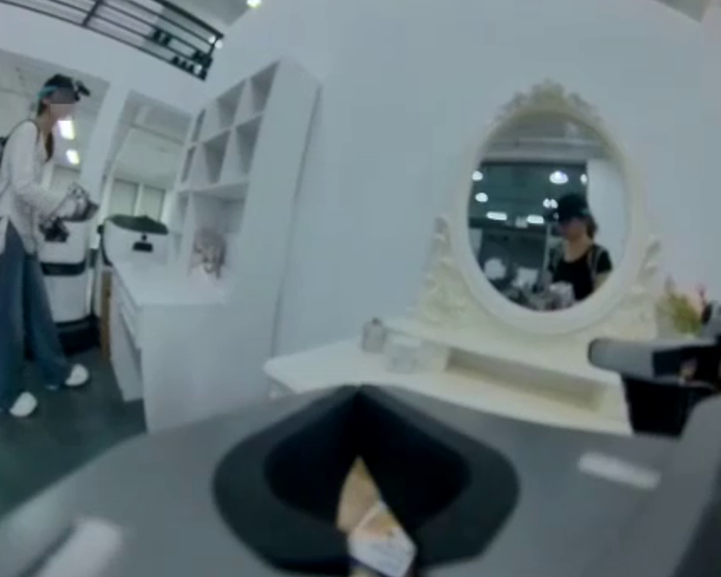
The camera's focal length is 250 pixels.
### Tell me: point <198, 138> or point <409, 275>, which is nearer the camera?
point <409, 275>

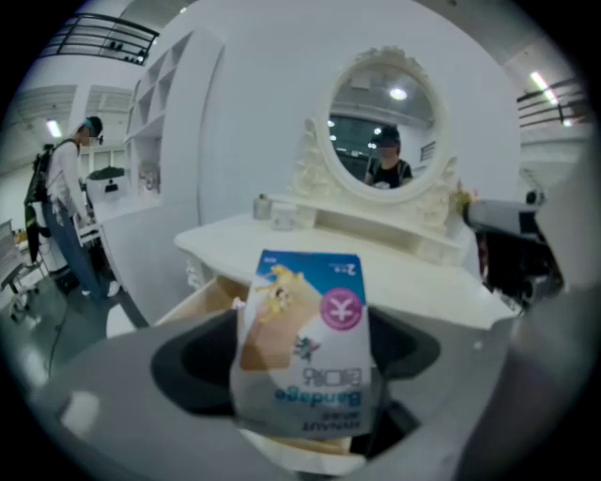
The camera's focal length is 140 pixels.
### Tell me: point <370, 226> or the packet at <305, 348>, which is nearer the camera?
packet at <305, 348>

